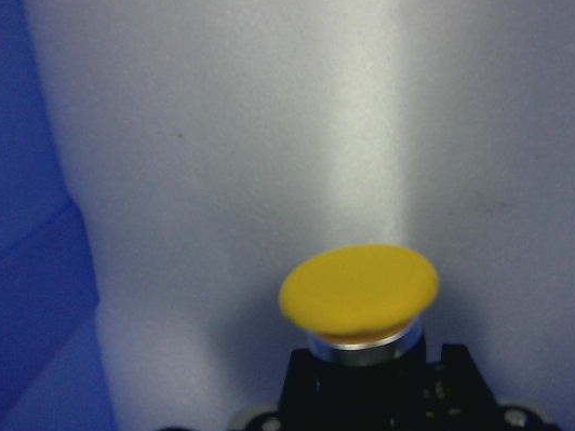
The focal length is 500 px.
Viewed through the wrist-mounted camera, the white foam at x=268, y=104 is displaced vertically from the gripper's boresight by 8.5 cm up.
The left/right gap between the gripper fingers and the white foam measures 3.2 cm to the left.
